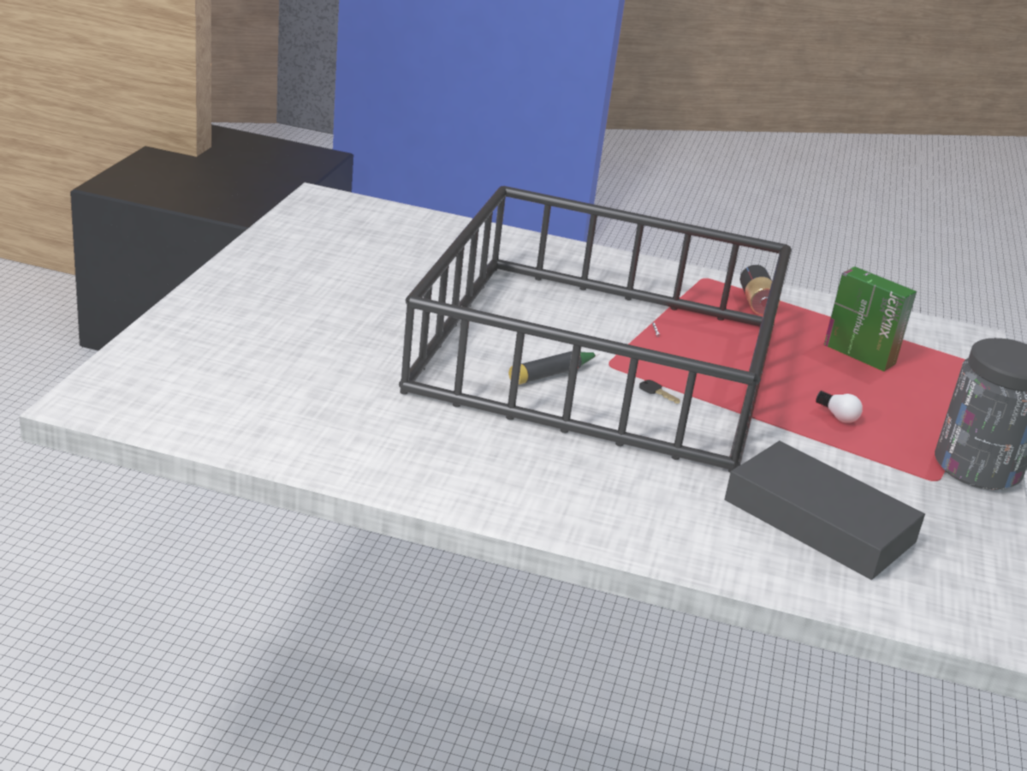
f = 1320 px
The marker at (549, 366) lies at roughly 1.26m from the camera.
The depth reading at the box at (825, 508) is 1.08m.
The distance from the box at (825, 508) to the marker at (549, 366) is 0.31m.
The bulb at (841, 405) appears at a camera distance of 1.25m.
